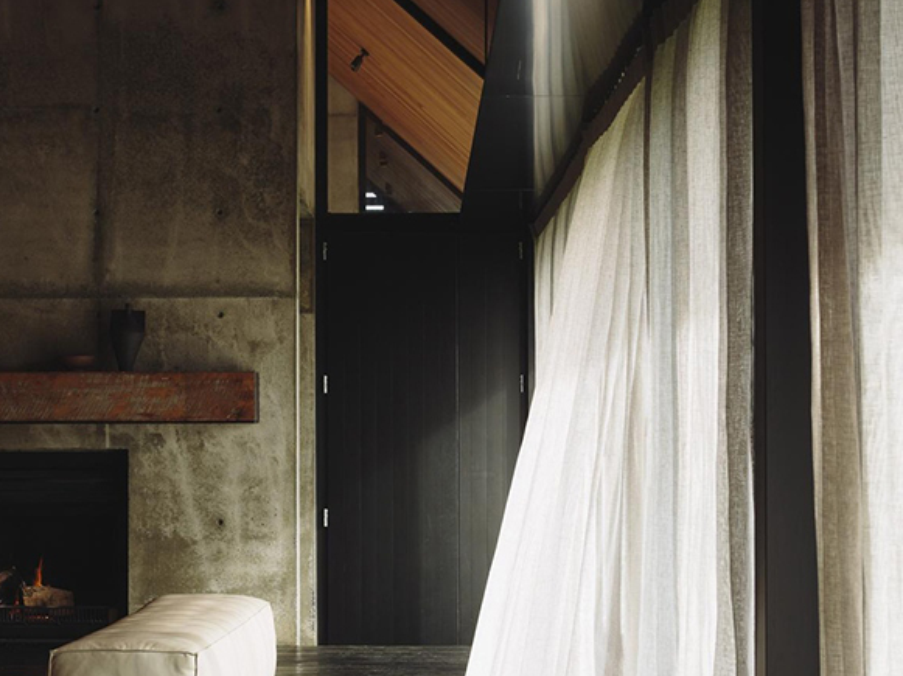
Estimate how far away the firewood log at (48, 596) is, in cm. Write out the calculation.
Endpoints: (22, 596), (74, 600)
Actual span ≈ 29.9 cm
Span in the image = √((74 - 22)² + (600 - 596)²) = 52 px
Focal length ≈ 1200 px
Distance = focal length × actual span / span in the image = 1200 × 29.9 / 52 = 690.0 cm
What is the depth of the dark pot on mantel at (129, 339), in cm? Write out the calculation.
Endpoints: (127, 306), (127, 372)
Actual span ≈ 35.9 cm
Span in the image = 372 - 306 = 66 px
Distance = focal length × actual span / span in the image = 1200 × 35.9 / 66 = 652.7 cm
